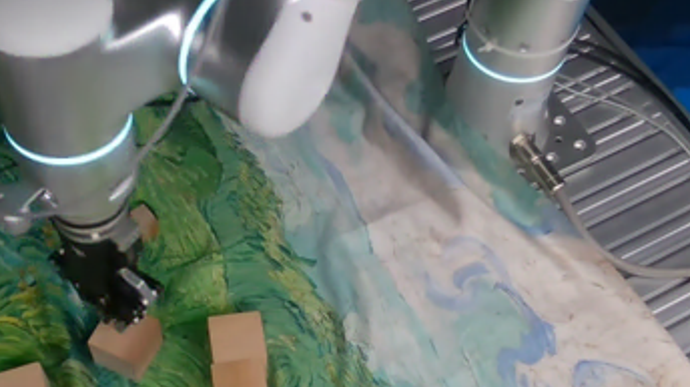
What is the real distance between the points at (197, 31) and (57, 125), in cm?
12.4
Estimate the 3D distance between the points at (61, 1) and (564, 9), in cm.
60.6
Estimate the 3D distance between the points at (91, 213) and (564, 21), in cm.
57.3
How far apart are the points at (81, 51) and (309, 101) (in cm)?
17.1
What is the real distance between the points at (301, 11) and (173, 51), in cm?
10.3
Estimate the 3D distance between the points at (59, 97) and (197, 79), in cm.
10.2
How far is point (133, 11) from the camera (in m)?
0.64
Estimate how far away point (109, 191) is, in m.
0.76
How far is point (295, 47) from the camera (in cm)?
64.5
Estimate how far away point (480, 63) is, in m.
1.09
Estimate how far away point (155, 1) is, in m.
0.65
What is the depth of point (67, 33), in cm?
61.4
